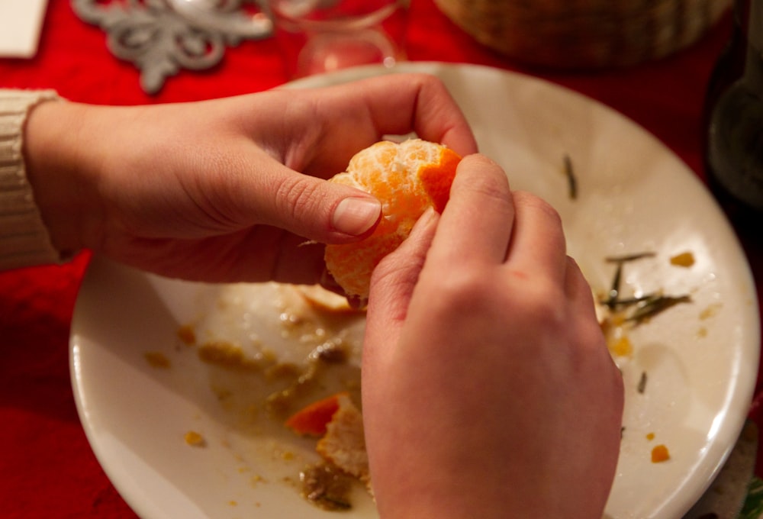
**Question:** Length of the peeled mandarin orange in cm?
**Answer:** 5.2

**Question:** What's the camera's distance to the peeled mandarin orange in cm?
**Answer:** 33.2

